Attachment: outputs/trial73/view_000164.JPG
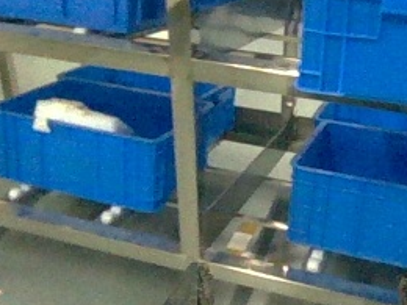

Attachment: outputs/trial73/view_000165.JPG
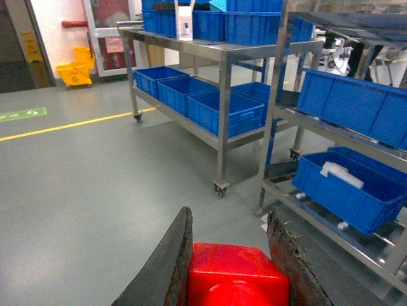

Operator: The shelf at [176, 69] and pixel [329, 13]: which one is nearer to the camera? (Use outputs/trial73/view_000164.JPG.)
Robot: Closer: pixel [329, 13]
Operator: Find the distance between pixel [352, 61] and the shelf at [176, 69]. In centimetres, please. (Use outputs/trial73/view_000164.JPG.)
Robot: Best guess: 31.2 cm.
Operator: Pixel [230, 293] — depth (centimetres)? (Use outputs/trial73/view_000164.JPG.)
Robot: That's 149.8 cm.
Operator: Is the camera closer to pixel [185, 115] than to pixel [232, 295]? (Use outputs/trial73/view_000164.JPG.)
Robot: Yes
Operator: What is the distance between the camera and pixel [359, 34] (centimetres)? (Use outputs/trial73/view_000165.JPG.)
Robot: I'd estimate 115.2 cm.
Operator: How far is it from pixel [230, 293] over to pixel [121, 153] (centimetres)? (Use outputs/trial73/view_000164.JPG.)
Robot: Straight line: 45.3 cm.
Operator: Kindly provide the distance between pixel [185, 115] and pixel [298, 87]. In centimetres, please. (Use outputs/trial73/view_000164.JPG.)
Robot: 26.5 cm
